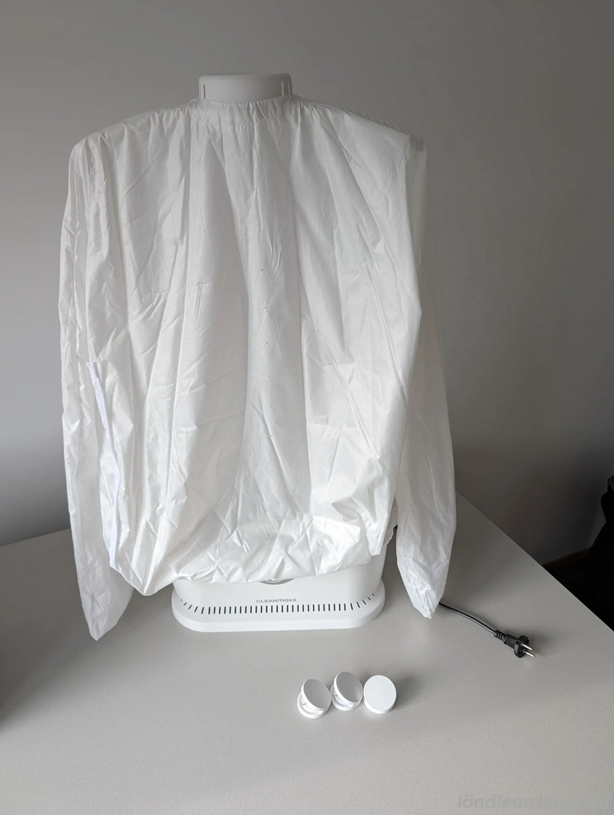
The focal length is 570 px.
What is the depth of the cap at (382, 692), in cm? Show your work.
Endpoints: (379, 675), (379, 714)
Real size ≈ 6.2 cm
Apparent size = 714 − 675 = 39 px
Distance = focal length × real size / apparent size = 570 × 6.2 / 39 = 90.6 cm
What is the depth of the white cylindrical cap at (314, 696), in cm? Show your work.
Endpoints: (313, 678), (313, 718)
Real size ≈ 6.2 cm
Apparent size = 718 − 678 = 40 px
Distance = focal length × real size / apparent size = 570 × 6.2 / 40 = 88.3 cm
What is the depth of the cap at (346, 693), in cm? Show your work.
Endpoints: (346, 671), (346, 711)
Real size ≈ 6.3 cm
Apparent size = 711 − 671 = 40 px
Distance = focal length × real size / apparent size = 570 × 6.3 / 40 = 89.8 cm
